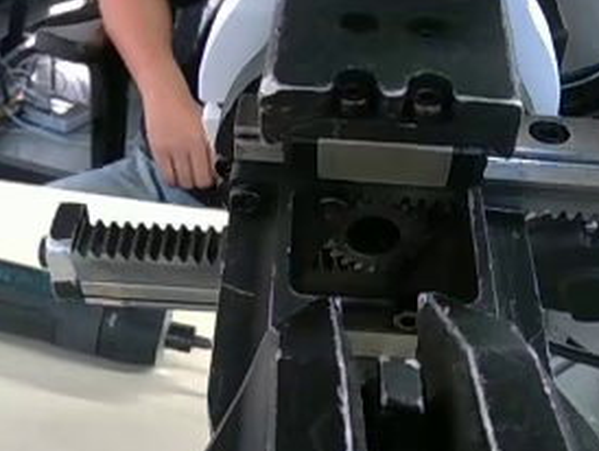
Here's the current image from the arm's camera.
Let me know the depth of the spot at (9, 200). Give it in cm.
56.1 cm.
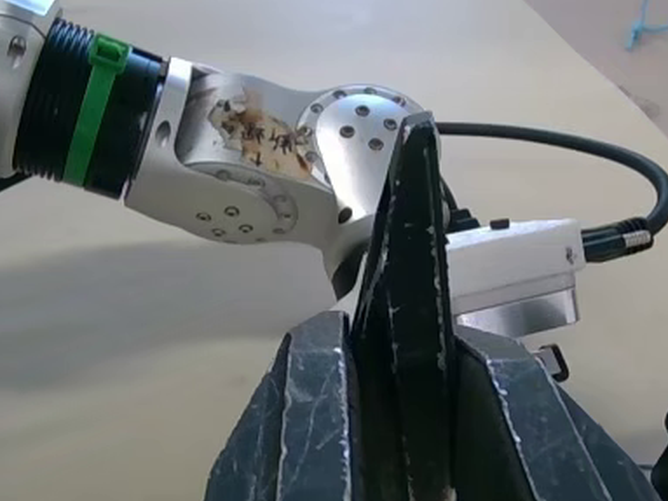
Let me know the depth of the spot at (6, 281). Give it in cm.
31.0 cm.
